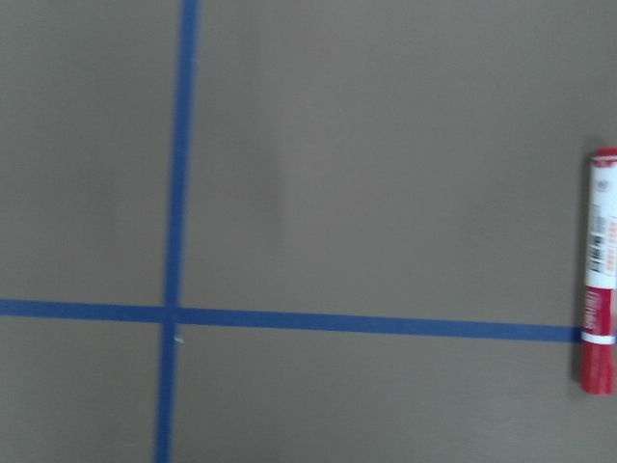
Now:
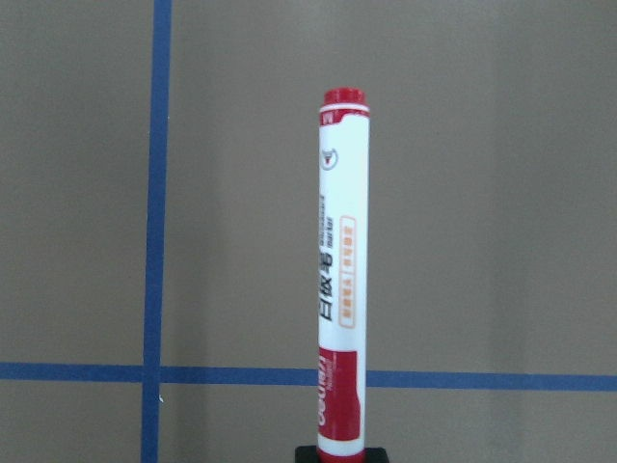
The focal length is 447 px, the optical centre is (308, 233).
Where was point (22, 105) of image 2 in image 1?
[49, 48]
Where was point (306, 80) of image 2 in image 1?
[332, 22]
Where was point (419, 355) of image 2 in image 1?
[441, 304]
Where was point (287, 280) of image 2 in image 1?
[310, 226]
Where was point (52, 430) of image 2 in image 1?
[83, 367]
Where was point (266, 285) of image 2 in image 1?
[289, 231]
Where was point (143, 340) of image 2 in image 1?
[168, 282]
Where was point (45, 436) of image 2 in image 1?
[76, 372]
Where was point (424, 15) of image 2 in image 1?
out of view
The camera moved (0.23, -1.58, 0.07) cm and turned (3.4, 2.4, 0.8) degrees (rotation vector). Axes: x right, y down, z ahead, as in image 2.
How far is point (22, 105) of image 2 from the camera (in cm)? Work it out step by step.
Match in image 1: (49, 48)
Lens distortion: small
Corrected for the turn = (49, 48) rotated by (-3.4, -2.4, -0.8) degrees = (27, 78)
Disparity in y = 78 - 105 = -27 px
Pixels from centre = 78 - 233 = -155 px
Depth = (focal length * move down - pixels from centre * move ahead) / disparity = (447 * (-1.58) - (-155) * 0.07) / (-27) = (-706.26 - (-10.85)) / (-27) = -695.41 / (-27) = 25.8 cm
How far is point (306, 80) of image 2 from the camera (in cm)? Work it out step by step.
Match in image 1: (332, 22)
Lens distortion: small
Corrected for the turn = (332, 22) rotated by (-3.4, -2.4, -0.8) degrees = (310, 54)
Disparity in y = 54 - 80 = -26 px
Pixels from centre = 54 - 233 = -179 px
Depth = (focal length * move down - pixels from centre * move ahead) / disparity = (447 * (-1.58) - (-179) * 0.07) / (-26) = (-706.26 - (-12.53)) / (-26) = -693.73 / (-26) = 26.7 cm
